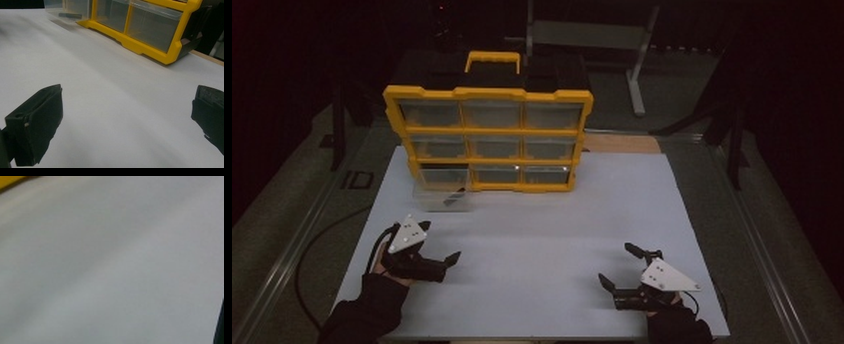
**At what distance from the camera does pixel 182,279 appear?**
23.3 centimetres

**How far is it from pixel 25,236 over to pixel 133,273?**
9.5 centimetres

**Which is the more faraway one, pixel 204,316 or pixel 200,244?**
Pixel 200,244

**If I drew a straight line from pixel 204,219 to pixel 182,279, how long would it be?**
8.1 centimetres

